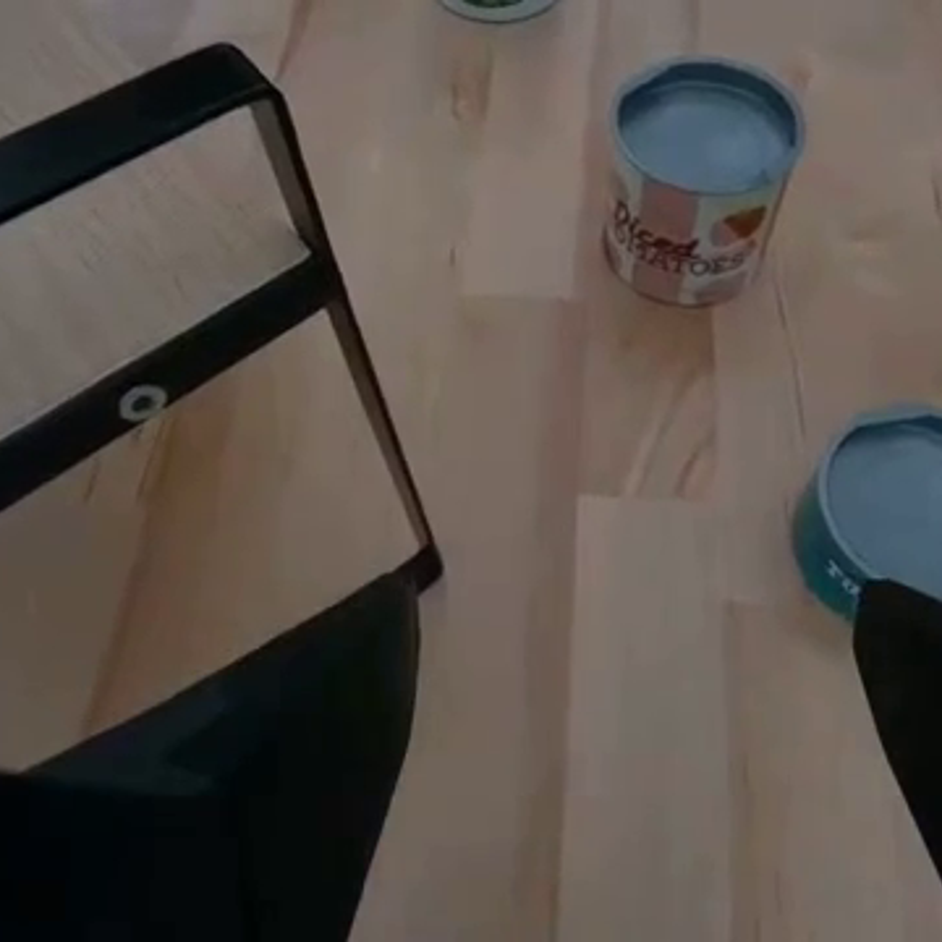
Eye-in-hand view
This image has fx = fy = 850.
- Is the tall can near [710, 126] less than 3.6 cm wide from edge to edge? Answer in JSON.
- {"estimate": false}
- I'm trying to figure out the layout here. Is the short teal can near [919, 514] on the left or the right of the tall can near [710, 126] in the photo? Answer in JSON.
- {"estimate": "right"}
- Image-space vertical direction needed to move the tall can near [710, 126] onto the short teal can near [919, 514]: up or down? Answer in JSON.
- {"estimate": "down"}
